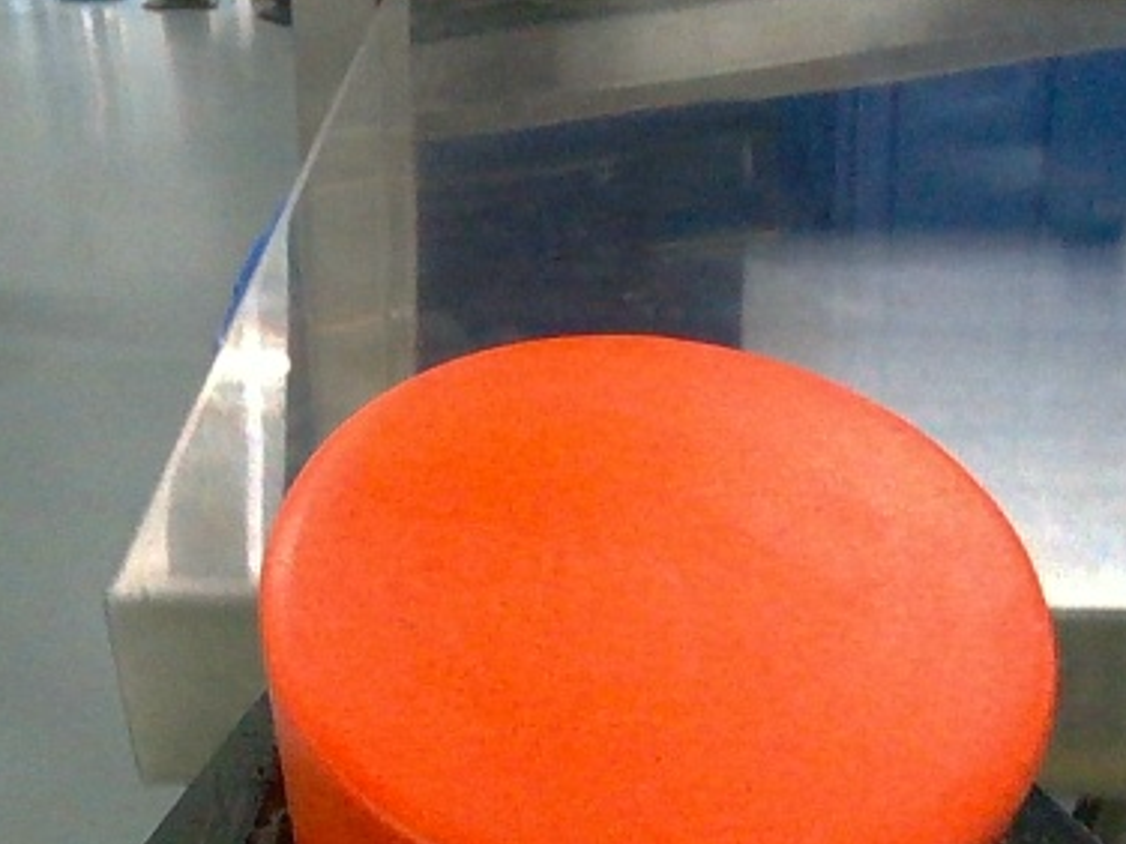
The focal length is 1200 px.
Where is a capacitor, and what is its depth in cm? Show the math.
Pixel: (657, 647)
Endpoints: (280, 746), (1046, 746)
Apparent size = 1046 - 280 = 766 px
Real size ≈ 4.1 cm
Distance from the camera = focal length · real size / apparent size = 1200 · 4.1 / 766 = 6.4 cm
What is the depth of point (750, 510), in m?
0.069
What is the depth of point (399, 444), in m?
0.073
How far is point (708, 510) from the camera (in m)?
0.069
